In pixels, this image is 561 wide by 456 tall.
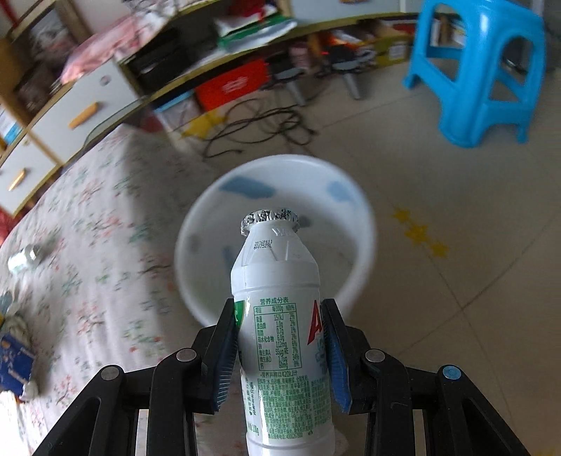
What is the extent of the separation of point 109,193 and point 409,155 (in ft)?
2.06

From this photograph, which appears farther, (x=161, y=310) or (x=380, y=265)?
(x=380, y=265)

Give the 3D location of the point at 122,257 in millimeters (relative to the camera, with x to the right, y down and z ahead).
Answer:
(-173, 24, 218)

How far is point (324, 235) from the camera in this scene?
280mm

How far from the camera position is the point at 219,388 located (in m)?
0.07

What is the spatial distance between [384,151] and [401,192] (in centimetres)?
12.4

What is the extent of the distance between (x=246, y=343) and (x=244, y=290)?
0.074 ft

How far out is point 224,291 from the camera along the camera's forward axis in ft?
0.79

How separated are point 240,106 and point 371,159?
0.48 metres

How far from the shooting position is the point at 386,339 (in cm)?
37.2

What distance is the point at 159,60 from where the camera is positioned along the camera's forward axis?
468 mm

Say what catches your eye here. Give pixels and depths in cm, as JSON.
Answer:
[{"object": "bin", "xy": [354, 209], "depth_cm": 20.4}, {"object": "white bottle", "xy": [280, 315], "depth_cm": 8.9}]

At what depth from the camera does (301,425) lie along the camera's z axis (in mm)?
74

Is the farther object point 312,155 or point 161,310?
point 312,155

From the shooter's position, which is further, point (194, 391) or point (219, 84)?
point (219, 84)

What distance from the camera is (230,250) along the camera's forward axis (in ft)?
0.92

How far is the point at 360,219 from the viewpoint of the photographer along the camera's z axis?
0.19 meters

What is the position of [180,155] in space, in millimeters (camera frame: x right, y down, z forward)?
(-189, -153, 405)
